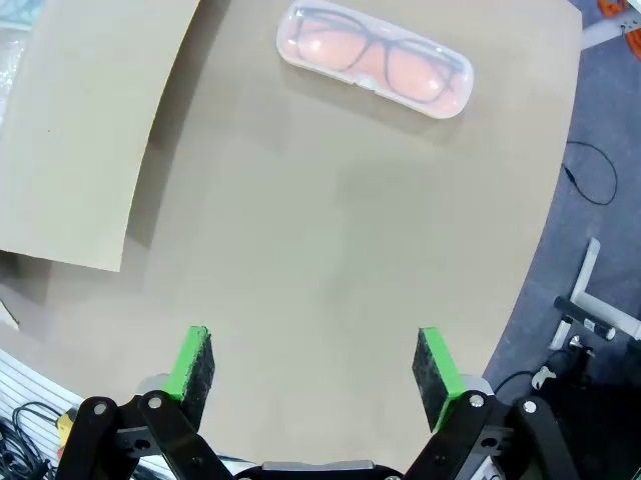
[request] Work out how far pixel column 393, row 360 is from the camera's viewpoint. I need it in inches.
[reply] 12.9 inches
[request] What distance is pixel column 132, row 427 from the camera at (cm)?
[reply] 8.4 centimetres
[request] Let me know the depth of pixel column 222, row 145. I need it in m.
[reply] 0.291 metres
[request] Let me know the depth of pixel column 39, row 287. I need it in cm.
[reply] 31.2 centimetres
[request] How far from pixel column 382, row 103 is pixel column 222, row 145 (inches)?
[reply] 5.5 inches
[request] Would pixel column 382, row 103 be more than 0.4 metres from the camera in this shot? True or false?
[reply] false
